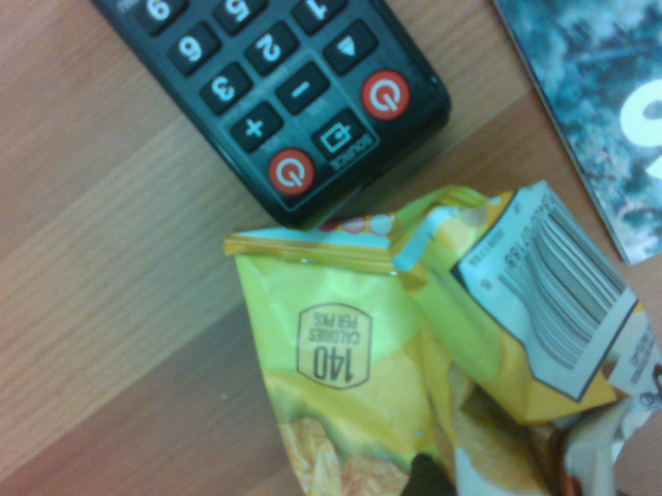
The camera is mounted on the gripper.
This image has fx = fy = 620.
Q: Give me the range from the camera to the remote seen at column 301, row 87. I need it in cm. Round it. Leave out the unit.
A: 11
Q: How far off is the spot at pixel column 645, row 143 from whoever took this picture? I need it in cm. Round it. Leave out the unit.
A: 12
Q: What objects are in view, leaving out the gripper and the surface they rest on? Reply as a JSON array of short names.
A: ["black remote control", "yellow-green snack bag", "blue-green printed item with white lettering"]
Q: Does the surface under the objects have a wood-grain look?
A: Yes, the surface has a brown wood-grain look.
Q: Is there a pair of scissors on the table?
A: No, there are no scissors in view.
